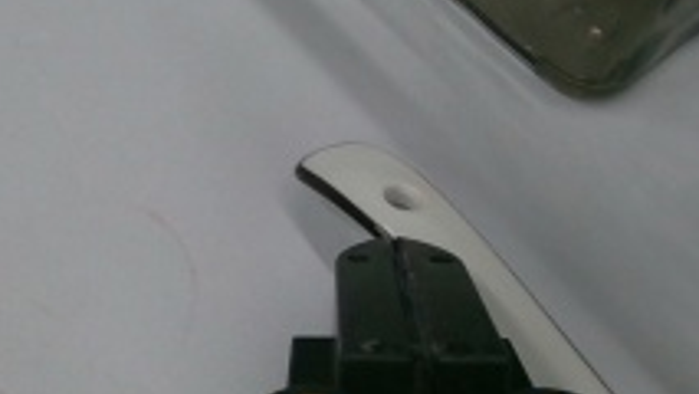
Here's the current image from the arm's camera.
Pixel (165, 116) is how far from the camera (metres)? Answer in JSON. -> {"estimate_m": 0.137}
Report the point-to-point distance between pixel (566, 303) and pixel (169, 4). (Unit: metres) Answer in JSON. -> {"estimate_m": 0.098}
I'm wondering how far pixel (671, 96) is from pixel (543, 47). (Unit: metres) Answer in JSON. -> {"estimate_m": 0.026}
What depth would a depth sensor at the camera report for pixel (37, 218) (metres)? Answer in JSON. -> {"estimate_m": 0.127}
